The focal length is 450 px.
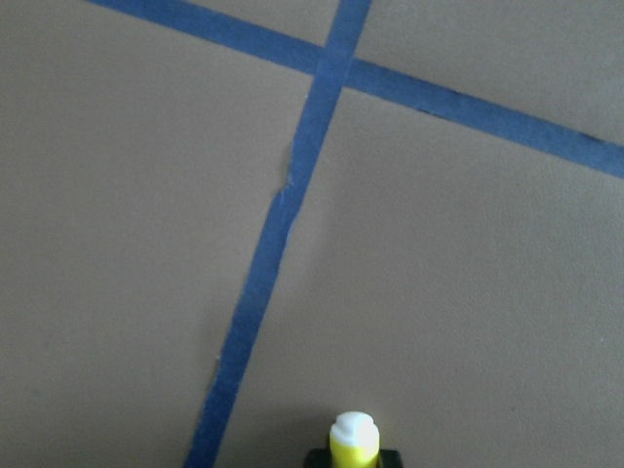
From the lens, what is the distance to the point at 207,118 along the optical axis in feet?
0.503

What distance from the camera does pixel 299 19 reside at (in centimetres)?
15.1

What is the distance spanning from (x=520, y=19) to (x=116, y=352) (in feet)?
0.584

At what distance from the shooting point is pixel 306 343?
0.155 metres

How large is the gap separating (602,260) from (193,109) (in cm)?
14.8

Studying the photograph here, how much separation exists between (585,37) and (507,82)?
0.030 m

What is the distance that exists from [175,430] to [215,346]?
3.3 cm

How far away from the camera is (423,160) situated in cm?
15.2

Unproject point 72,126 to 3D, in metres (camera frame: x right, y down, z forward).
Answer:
(-0.082, -0.036, 0.154)

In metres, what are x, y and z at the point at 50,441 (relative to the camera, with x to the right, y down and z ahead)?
(-0.093, 0.074, 0.159)

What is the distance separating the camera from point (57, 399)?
158 millimetres

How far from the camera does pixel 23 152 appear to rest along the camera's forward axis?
0.155 meters

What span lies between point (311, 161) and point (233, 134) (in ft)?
0.092

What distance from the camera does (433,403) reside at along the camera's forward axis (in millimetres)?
155

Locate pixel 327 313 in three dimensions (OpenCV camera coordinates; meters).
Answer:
(0.005, 0.028, 0.155)

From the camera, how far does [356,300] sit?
0.154 m

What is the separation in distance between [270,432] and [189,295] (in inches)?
2.17

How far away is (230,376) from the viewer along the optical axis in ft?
0.513
